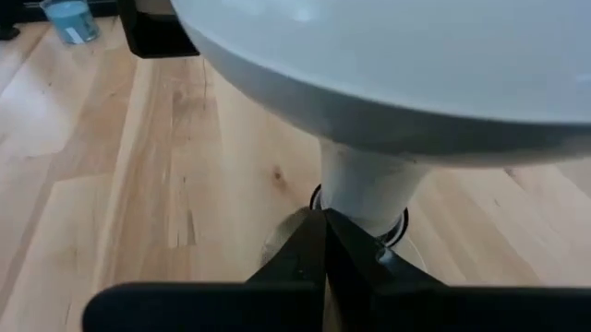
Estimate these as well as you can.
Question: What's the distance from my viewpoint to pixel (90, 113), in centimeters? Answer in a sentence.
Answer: Along the camera's viewing axis, pixel (90, 113) is 27 centimeters out.

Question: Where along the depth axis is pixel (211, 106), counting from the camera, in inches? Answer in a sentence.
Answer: Along the camera's viewing axis, pixel (211, 106) is 11 inches out.

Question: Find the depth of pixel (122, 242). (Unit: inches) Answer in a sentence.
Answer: The depth of pixel (122, 242) is 7 inches.

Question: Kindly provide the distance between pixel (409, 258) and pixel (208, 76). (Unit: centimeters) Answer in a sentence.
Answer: Measured point to point, pixel (409, 258) and pixel (208, 76) are 26 centimeters apart.

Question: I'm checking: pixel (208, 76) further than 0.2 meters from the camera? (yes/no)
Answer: Yes

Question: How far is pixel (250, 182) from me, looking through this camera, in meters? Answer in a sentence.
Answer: The distance from the camera to pixel (250, 182) is 0.23 meters.

